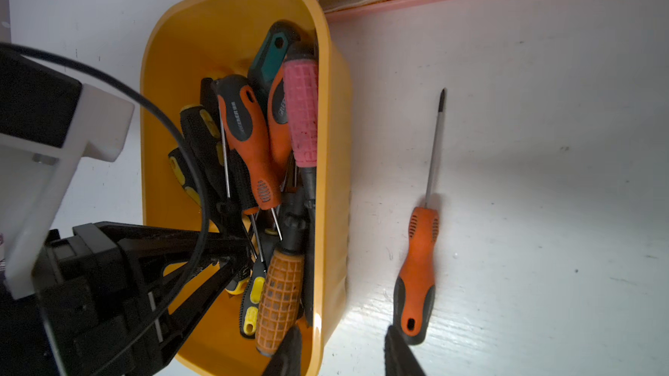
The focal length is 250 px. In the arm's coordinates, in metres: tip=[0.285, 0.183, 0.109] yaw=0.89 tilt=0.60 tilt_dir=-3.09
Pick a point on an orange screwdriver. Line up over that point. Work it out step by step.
Orange screwdriver: at (412, 289)
Going straight down, the gripper lands at: (396, 264)
Error right in the picture ≈ 0.015 m
Error up in the picture ≈ -0.007 m
Picture right, in the arm's axes = (cos(yaw), sin(yaw)) = (cos(0.89), sin(0.89)) = (0.629, 0.777)
Picture up, in the arm's axes = (-sin(yaw), cos(yaw)) = (-0.777, 0.629)
Move = error right * picture right + error up * picture up = 0.015 * (0.629, 0.777) + (-0.007) * (-0.777, 0.629) = (0.015, 0.007) m
New position = tip + move = (0.285, 0.183) + (0.015, 0.007) = (0.300, 0.190) m
Distance to move = sqrt(0.015^2 + 0.007^2) = 0.017 m
Lined up before the move (within 0.02 m)? 0.017 < 0.02, so yes
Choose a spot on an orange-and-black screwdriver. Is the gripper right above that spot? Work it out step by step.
Orange-and-black screwdriver: at (241, 113)
Going straight down, the gripper lands at: (396, 264)
Error right in the picture ≈ -0.094 m
Error up in the picture ≈ 0.098 m
Picture right, in the arm's axes = (cos(yaw), sin(yaw)) = (cos(0.89), sin(0.89)) = (0.629, 0.777)
Picture up, in the arm's axes = (-sin(yaw), cos(yaw)) = (-0.777, 0.629)
Move = error right * picture right + error up * picture up = -0.094 * (0.629, 0.777) + 0.098 * (-0.777, 0.629) = (-0.135, -0.011) m
New position = tip + move = (0.285, 0.183) + (-0.135, -0.011) = (0.150, 0.172) m
Distance to move = sqrt((-0.135)^2 + (-0.011)^2) = 0.135 m
Lined up (within 0.02 m)? 0.135 >= 0.02, so no
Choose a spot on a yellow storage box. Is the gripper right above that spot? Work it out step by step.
Yellow storage box: at (208, 36)
Going straight down, the gripper lands at: (396, 264)
Error right in the picture ≈ -0.142 m
Error up in the picture ≈ 0.162 m
Picture right, in the arm's axes = (cos(yaw), sin(yaw)) = (cos(0.89), sin(0.89)) = (0.629, 0.777)
Picture up, in the arm's axes = (-sin(yaw), cos(yaw)) = (-0.777, 0.629)
Move = error right * picture right + error up * picture up = -0.142 * (0.629, 0.777) + 0.162 * (-0.777, 0.629) = (-0.215, -0.008) m
New position = tip + move = (0.285, 0.183) + (-0.215, -0.008) = (0.070, 0.175) m
Distance to move = sqrt((-0.215)^2 + (-0.008)^2) = 0.215 m
Lined up (within 0.02 m)? 0.215 >= 0.02, so no
